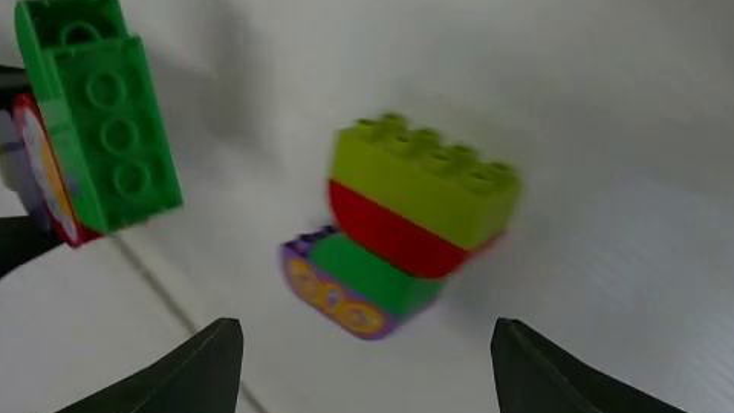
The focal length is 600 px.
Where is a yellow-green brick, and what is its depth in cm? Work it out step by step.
Pixel: (435, 185)
Endpoints: (338, 136), (508, 218)
Size in the image = sqrt((508 - 338)^2 + (218 - 136)^2) = 189 px
Physical size ≈ 6.8 cm
Depth = focal length * physical size / size in the image = 600 * 6.8 / 189 = 21.6 cm
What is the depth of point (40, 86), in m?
0.20
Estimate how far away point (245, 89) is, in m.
0.28
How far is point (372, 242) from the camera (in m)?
0.23
